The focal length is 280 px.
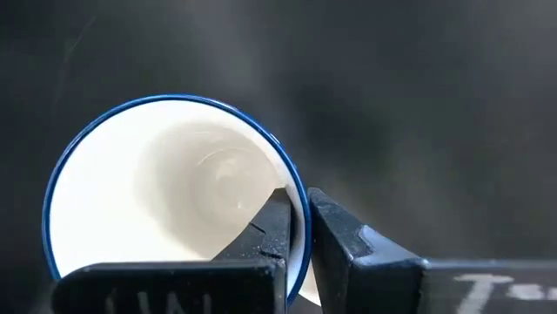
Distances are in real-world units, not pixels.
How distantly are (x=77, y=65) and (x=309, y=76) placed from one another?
0.157 metres

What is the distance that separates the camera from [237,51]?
179 mm

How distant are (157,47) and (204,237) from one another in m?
0.127

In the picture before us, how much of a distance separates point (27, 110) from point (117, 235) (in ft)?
0.546

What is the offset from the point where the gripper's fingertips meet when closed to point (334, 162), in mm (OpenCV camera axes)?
(27, -15, 76)

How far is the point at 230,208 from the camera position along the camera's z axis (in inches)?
5.65

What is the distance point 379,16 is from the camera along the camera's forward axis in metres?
0.167

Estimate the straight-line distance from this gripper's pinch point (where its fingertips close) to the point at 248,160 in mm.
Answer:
43

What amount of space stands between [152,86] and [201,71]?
3.5cm

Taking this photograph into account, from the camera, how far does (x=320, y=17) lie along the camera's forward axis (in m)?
0.171

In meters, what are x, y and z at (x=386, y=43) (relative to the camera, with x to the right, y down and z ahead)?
(0.066, -0.068, 0.169)

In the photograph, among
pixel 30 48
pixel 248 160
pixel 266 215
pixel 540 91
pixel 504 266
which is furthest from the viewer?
pixel 30 48

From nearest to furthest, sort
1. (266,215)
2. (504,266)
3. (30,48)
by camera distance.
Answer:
(504,266) < (266,215) < (30,48)

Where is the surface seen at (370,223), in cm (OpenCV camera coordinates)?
(6.3, 4.4, 19.0)

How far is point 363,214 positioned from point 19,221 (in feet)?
0.849

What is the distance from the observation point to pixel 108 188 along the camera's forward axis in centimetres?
10.3

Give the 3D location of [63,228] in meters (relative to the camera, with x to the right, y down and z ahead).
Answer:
(-0.068, 0.023, 0.090)

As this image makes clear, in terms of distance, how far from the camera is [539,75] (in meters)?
0.164

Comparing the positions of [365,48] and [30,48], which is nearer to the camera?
[365,48]

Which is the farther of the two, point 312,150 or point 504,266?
point 312,150

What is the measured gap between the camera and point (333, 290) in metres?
0.074

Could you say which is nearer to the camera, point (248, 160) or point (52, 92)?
point (248, 160)

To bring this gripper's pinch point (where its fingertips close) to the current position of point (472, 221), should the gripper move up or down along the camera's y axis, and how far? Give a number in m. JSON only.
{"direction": "down", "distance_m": 0.023}

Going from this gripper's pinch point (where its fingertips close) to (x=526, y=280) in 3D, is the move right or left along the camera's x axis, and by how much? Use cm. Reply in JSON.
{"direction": "right", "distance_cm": 2.1}

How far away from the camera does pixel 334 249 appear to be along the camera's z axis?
72 millimetres

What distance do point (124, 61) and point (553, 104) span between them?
268 millimetres

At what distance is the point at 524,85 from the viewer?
6.54 inches
